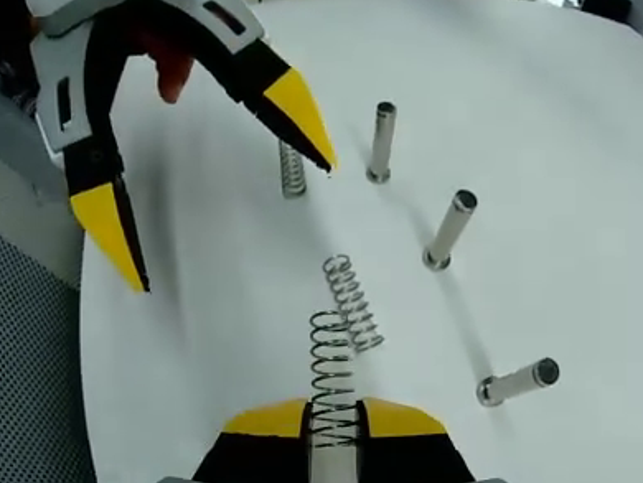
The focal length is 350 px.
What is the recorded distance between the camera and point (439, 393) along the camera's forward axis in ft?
0.529

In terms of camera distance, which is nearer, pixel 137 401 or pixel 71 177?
pixel 71 177

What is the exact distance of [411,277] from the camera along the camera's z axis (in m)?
0.197

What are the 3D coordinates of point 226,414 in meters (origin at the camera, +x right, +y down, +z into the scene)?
(-0.049, 0.088, 0.159)

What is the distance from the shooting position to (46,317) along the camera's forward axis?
0.186m

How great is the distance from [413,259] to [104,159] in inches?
6.72

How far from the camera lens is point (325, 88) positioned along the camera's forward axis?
299 mm

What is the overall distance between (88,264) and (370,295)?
0.195 meters

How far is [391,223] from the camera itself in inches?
8.56

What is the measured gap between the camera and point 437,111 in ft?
0.917

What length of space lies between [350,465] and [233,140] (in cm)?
23.9

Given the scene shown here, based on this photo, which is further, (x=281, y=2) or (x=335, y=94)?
(x=281, y=2)

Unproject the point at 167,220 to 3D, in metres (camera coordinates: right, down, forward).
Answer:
(-0.107, -0.015, 0.226)

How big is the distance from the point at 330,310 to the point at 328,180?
0.094 m

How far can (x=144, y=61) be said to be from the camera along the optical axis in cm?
36.2

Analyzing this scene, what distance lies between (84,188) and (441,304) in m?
0.186

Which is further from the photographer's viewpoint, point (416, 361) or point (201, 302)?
point (201, 302)

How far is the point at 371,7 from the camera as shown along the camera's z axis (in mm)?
411

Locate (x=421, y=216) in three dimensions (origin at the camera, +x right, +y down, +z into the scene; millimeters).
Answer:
(64, -16, 220)

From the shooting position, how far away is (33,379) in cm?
15.5

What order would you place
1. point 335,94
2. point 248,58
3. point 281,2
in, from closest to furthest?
point 248,58 < point 335,94 < point 281,2

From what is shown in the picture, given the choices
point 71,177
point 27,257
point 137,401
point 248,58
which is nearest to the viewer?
point 71,177

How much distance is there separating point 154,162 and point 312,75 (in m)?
0.168
